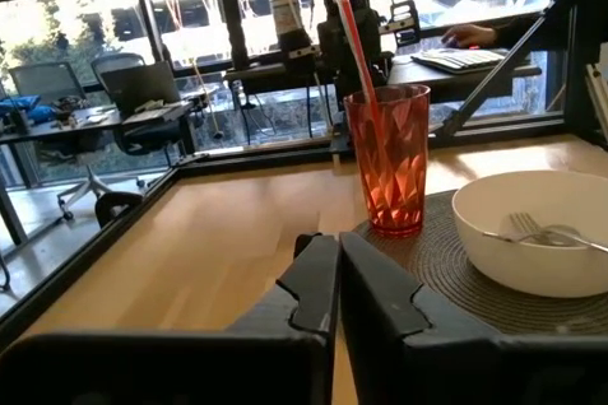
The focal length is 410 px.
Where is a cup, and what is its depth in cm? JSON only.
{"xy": [388, 129], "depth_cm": 42.7}
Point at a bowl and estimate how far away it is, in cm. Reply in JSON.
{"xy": [585, 201], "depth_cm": 40.5}
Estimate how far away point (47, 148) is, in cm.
305.2
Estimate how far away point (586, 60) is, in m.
0.660
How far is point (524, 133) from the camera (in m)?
0.725
